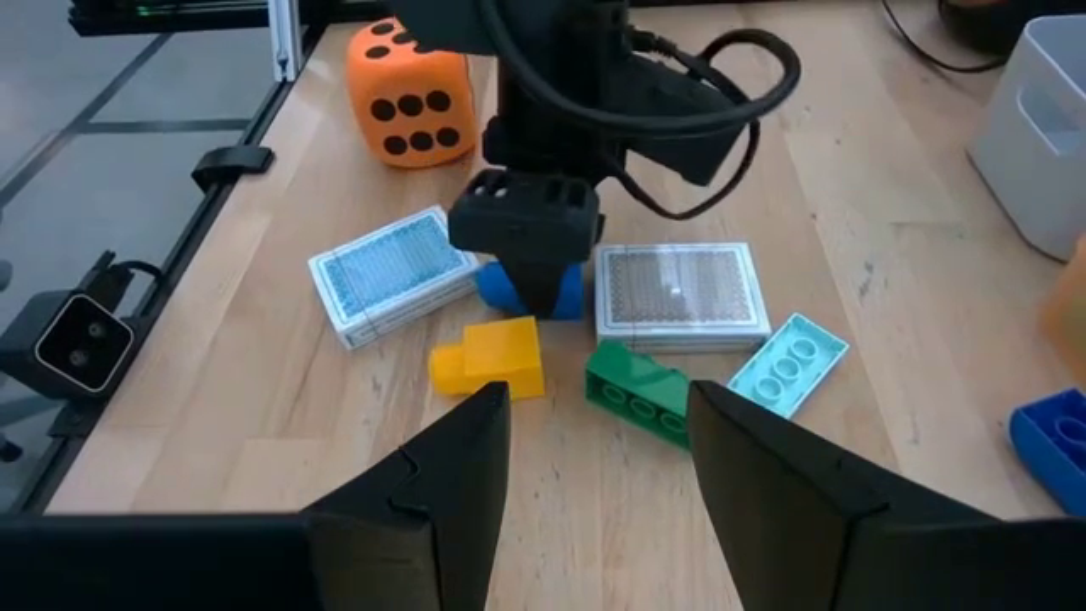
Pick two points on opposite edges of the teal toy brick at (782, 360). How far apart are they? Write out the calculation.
Real span ≈ 3.2 cm
Opposite edges: (764, 344), (814, 387)
Apparent span = √((814 − 764)² + (387 − 344)²) = 66 px
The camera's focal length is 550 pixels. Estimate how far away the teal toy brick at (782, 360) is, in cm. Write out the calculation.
Distance = focal length × real span / apparent span = 550 × 3.2 / 66 = 26.7 cm
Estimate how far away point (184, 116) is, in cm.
199.9
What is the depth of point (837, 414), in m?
0.27
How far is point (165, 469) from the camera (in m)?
0.28
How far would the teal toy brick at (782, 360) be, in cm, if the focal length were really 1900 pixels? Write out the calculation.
Distance = focal length × real span / apparent span = 1900 × 3.2 / 66 = 92.1 cm
